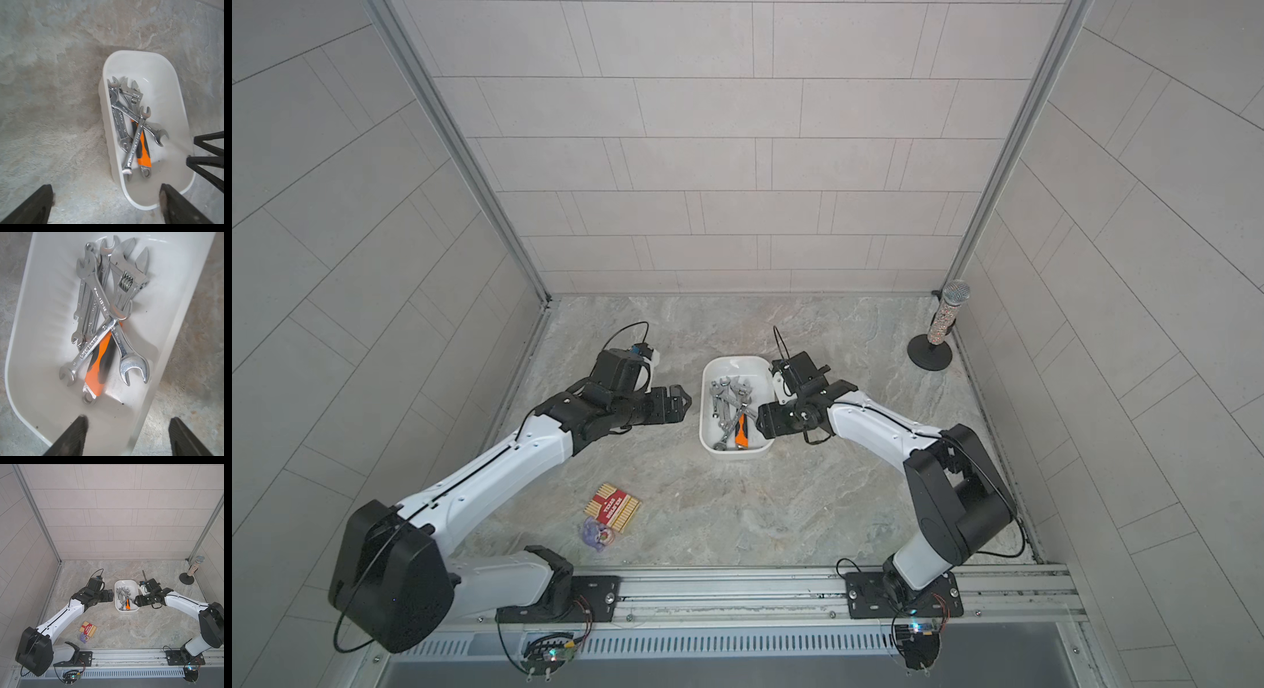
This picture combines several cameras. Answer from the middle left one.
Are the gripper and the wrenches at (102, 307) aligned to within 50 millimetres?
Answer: No
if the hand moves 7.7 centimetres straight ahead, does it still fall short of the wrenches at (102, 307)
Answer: Yes
